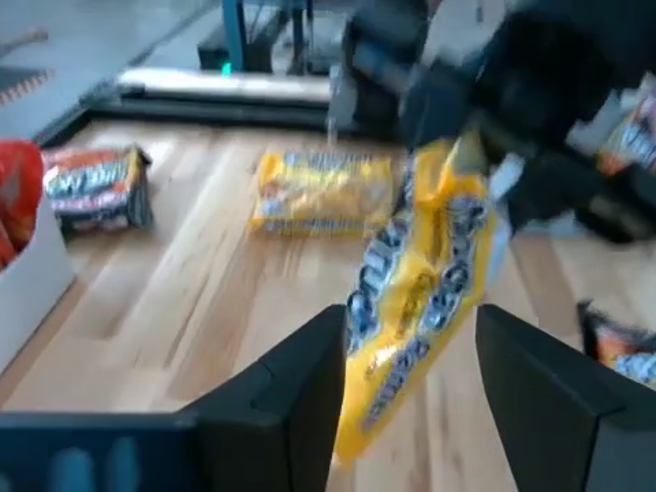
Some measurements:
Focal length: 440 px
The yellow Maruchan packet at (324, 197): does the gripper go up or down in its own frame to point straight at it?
down
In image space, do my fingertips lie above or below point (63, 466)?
above
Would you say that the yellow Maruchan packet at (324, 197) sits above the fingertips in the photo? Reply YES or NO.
YES
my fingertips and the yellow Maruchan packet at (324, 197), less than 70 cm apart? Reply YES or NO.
YES
